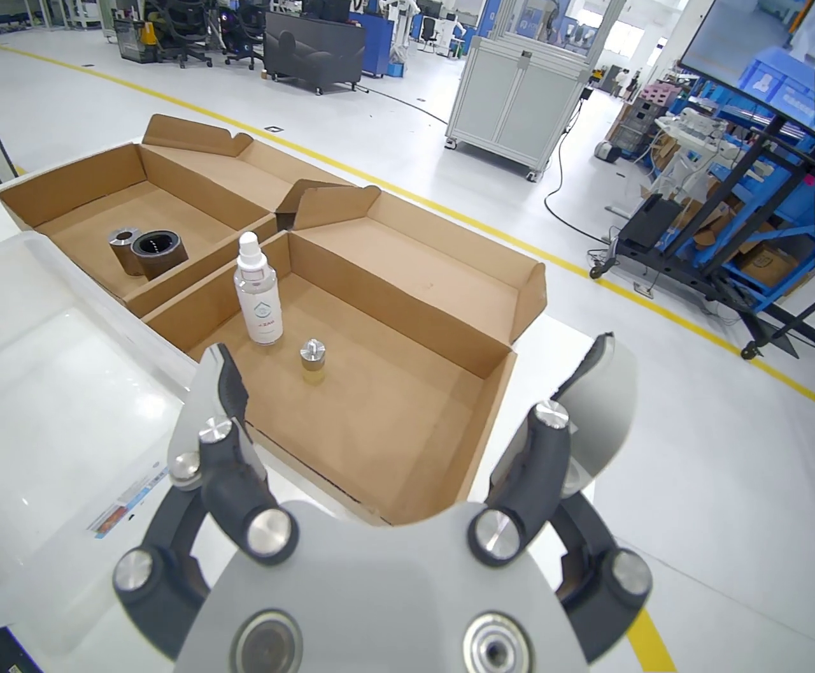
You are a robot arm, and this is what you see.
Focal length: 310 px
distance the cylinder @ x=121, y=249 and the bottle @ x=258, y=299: 8.5 inches
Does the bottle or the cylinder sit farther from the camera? The cylinder
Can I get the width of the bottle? 1.6 inches
